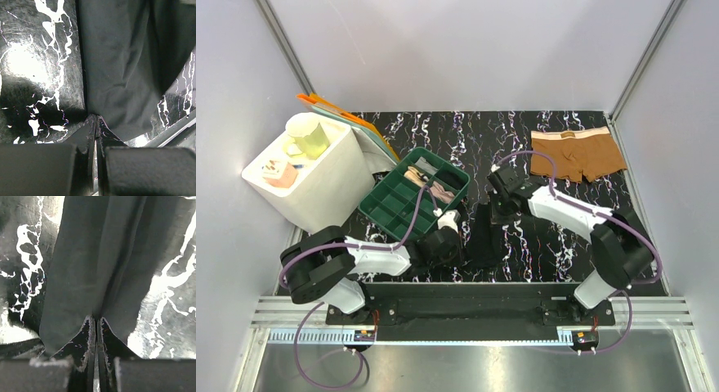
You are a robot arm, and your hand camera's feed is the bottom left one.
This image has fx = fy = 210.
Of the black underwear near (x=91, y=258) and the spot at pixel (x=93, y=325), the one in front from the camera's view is the spot at pixel (x=93, y=325).
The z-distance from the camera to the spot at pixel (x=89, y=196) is 0.157 m.
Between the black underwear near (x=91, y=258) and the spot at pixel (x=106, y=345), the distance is 0.103 m.
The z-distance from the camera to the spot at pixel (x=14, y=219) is 0.182 m.
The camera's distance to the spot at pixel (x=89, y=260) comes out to 0.180 m.
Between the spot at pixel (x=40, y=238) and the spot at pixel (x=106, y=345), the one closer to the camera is the spot at pixel (x=106, y=345).
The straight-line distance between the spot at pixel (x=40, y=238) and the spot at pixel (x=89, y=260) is 0.047 m.
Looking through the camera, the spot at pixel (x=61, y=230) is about 0.173 m away.
